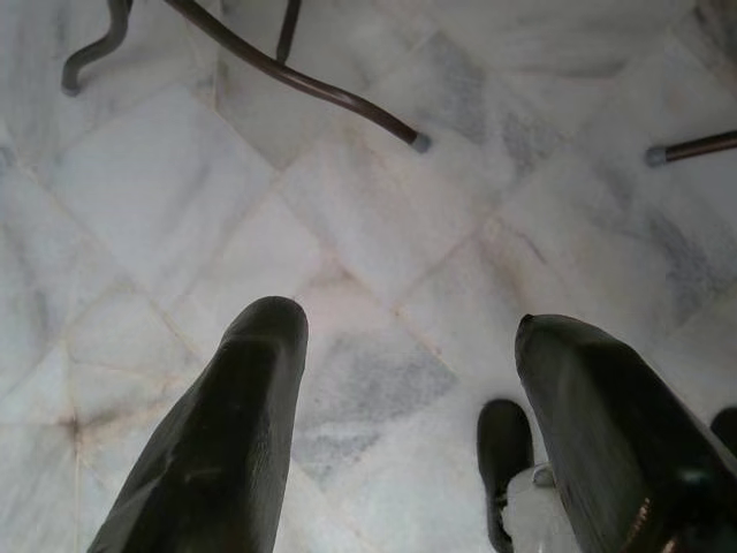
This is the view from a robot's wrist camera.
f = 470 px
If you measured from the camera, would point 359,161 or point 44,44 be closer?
point 359,161

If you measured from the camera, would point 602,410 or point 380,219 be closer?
point 602,410

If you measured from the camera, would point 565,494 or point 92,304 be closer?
point 565,494

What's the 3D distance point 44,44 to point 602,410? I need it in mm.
1132 mm

